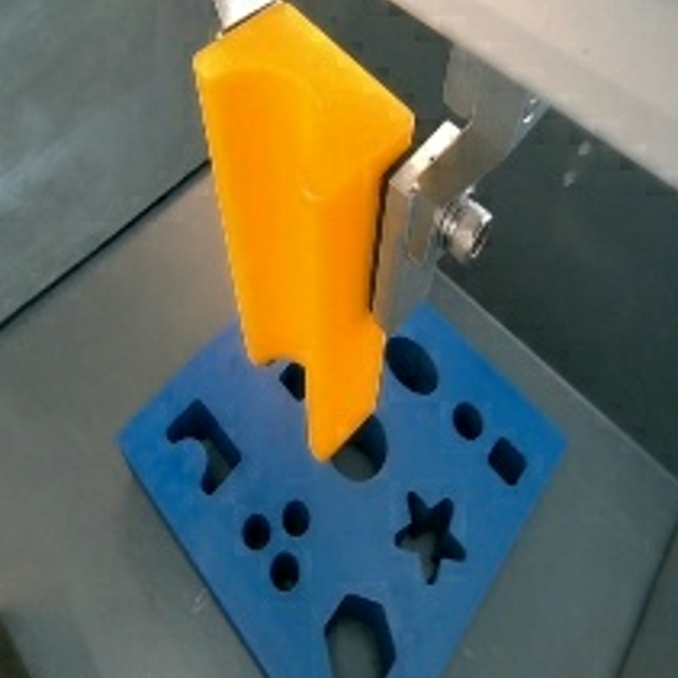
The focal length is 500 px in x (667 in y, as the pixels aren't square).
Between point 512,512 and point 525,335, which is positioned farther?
point 525,335

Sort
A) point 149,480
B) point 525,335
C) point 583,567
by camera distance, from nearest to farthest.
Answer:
point 149,480 < point 583,567 < point 525,335

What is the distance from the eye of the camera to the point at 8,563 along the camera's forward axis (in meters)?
0.343

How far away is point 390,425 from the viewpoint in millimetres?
363

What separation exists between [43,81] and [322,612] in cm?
41.9

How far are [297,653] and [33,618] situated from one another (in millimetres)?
189

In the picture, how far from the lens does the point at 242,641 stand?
1.046ft

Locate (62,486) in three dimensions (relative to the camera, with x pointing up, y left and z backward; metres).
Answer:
(-0.085, 0.212, -0.370)

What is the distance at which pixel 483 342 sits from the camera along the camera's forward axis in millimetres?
463

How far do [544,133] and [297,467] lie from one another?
269 millimetres

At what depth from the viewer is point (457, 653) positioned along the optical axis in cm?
35.1

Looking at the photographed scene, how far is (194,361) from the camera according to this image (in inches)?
14.57

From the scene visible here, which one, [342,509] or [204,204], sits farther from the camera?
[204,204]

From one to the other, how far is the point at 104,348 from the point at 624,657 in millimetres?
436

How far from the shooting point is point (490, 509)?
343 mm

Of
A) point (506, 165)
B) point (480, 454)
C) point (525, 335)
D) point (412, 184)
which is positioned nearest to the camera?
point (412, 184)

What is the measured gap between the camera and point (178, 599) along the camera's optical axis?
346 mm

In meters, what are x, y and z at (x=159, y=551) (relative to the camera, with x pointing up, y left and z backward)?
(-0.116, 0.131, -0.358)

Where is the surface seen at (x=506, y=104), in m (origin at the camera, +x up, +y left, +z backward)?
(0.033, -0.031, -0.096)

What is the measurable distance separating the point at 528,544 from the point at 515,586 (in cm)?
2.7

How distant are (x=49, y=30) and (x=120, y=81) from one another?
6.8 centimetres

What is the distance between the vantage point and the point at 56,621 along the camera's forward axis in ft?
1.088

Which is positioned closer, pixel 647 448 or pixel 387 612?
pixel 387 612
